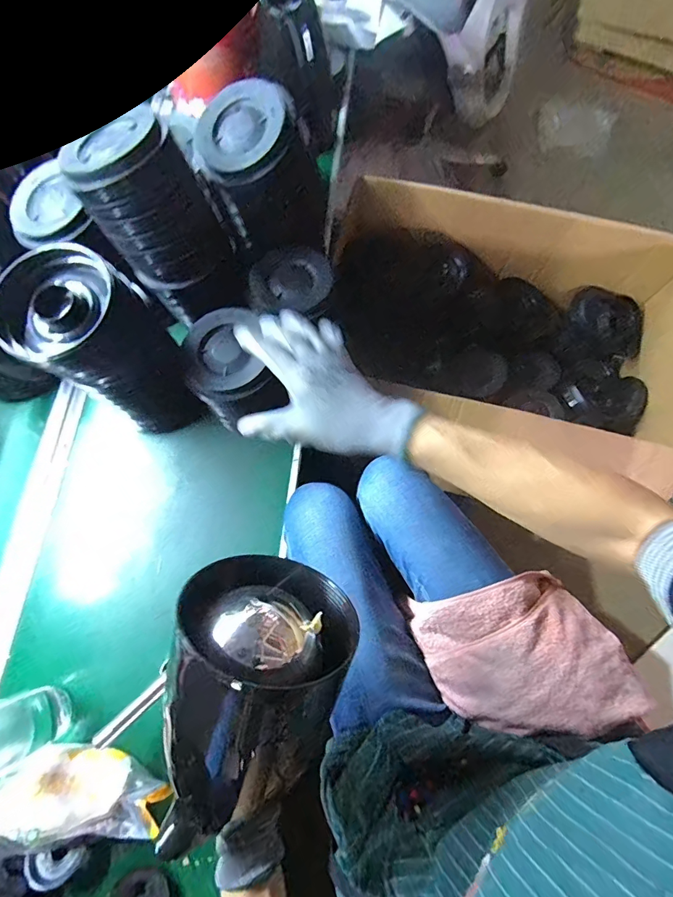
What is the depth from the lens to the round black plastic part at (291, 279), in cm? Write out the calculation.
Edges: (248, 283), (334, 283)
True size across the view ~ 11.4 cm
Size in pixels = 334 - 248 = 86 px
Focal length ~ 420 px
Distance = focal length * true size / size in pixels = 420 * 11.4 / 86 = 55.7 cm
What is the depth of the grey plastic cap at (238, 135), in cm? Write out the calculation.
Edges: (196, 124), (295, 124)
True size across the view ~ 11.6 cm
Size in pixels = 295 - 196 = 99 px
Distance = focal length * true size / size in pixels = 420 * 11.6 / 99 = 49.2 cm
